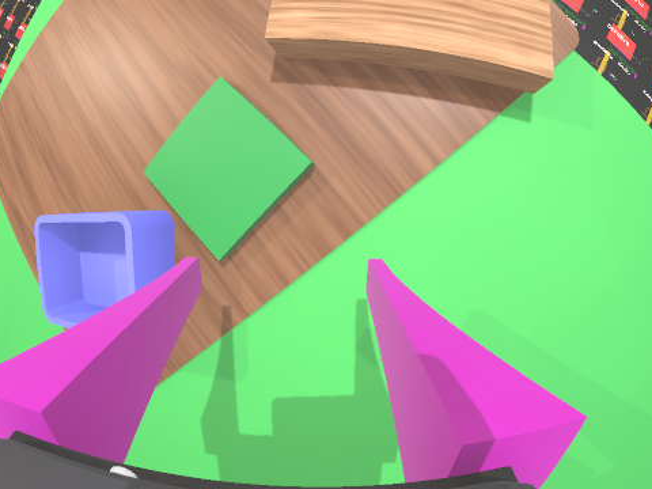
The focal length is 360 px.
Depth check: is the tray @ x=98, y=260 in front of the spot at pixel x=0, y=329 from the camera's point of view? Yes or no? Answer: yes
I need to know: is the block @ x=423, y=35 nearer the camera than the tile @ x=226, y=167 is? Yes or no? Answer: yes
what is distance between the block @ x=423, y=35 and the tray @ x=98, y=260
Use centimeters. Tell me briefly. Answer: 24.9 cm
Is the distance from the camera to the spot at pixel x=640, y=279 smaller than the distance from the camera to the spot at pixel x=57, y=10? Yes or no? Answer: yes
